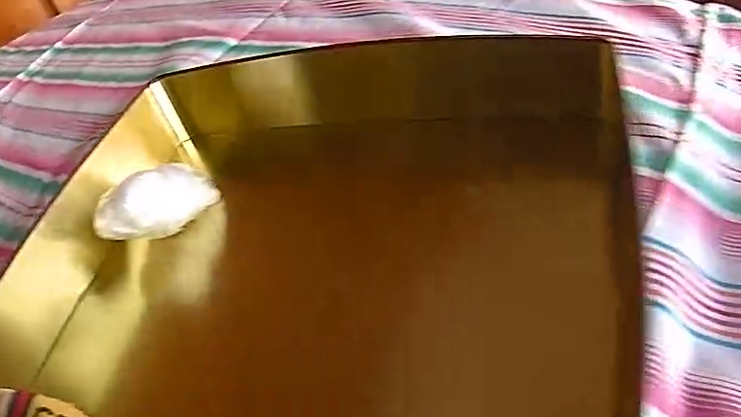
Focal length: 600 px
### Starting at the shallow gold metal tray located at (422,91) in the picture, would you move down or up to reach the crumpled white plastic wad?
down

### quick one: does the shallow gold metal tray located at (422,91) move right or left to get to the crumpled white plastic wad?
left

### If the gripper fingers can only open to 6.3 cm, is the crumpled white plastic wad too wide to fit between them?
no

